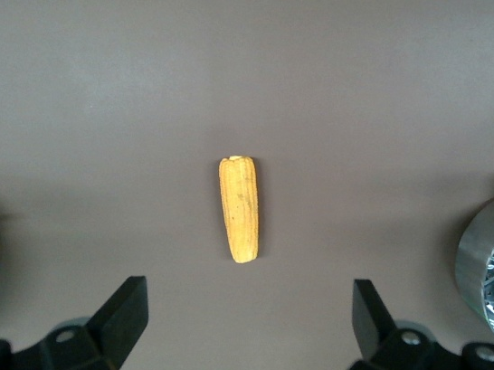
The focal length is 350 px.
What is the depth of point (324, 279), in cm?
54.4
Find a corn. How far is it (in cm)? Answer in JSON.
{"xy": [239, 190], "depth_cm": 48.3}
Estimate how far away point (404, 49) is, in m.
0.49
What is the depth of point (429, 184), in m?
0.52
